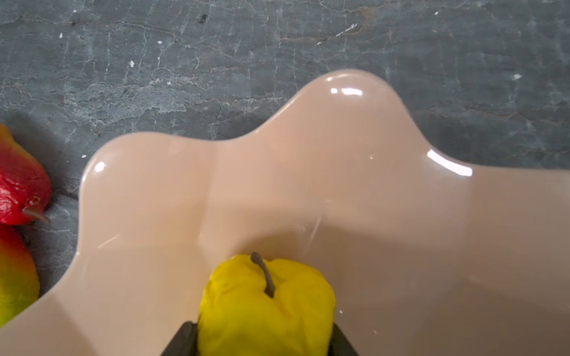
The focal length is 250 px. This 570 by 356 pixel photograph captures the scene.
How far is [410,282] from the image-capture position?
11.6cm

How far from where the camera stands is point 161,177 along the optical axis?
0.099 meters

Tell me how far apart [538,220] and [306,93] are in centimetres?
9.0

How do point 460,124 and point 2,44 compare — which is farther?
point 2,44

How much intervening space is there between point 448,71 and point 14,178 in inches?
11.16

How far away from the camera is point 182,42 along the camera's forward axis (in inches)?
7.53

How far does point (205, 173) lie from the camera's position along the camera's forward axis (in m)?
0.106

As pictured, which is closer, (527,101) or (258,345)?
(258,345)

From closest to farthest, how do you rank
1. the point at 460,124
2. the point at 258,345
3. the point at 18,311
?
the point at 258,345
the point at 18,311
the point at 460,124

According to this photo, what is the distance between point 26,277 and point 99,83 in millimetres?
132

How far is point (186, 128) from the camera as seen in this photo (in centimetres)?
17.0

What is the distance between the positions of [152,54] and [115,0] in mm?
66

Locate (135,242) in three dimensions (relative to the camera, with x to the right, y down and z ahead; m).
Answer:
(-0.064, 0.026, 0.100)

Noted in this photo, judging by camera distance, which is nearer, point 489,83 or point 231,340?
point 231,340

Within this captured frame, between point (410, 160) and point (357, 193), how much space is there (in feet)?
0.079

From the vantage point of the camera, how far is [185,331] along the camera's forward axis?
67 mm

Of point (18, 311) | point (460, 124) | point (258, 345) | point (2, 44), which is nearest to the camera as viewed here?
point (258, 345)

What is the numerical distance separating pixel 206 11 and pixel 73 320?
0.209 metres

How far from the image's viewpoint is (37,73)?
0.603 feet

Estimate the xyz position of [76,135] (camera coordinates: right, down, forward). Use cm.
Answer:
(-15.0, -2.8, 16.8)

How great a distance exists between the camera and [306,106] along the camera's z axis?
0.333ft

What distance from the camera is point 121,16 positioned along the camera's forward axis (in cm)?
19.9

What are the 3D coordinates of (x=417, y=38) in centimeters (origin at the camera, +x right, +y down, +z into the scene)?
(9.3, -9.3, 19.2)
